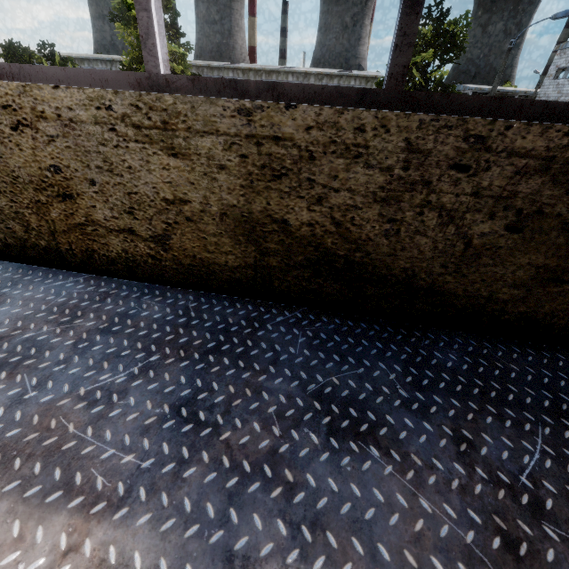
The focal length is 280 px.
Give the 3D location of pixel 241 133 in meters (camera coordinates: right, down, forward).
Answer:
(-0.17, -0.59, 1.12)

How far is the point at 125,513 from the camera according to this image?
2.46ft

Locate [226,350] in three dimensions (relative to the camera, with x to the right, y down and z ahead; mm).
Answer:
(-254, 289, 1239)

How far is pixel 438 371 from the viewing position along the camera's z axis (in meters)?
1.22

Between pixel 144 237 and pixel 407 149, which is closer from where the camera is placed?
pixel 407 149

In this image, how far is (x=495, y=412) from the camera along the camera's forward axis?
3.50 ft

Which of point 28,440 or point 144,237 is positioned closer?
point 28,440

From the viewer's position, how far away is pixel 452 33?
1256cm

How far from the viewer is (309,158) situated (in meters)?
1.12

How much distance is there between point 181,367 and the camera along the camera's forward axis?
3.77 feet

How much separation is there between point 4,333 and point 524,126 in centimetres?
218

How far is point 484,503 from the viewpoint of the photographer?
818 millimetres

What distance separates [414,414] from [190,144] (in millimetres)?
1367

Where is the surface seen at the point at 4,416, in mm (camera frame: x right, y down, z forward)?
(-928, 437, 941)

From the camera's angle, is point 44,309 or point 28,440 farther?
point 44,309

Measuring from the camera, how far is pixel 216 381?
110cm

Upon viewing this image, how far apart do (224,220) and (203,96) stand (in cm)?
49

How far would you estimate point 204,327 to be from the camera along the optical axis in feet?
4.43

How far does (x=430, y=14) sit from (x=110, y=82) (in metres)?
18.3

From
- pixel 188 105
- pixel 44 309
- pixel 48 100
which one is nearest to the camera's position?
pixel 188 105

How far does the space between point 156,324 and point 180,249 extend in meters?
0.40

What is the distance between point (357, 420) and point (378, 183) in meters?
0.90

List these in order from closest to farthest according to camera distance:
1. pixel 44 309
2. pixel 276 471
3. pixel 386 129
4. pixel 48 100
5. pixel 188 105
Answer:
pixel 276 471, pixel 386 129, pixel 188 105, pixel 48 100, pixel 44 309
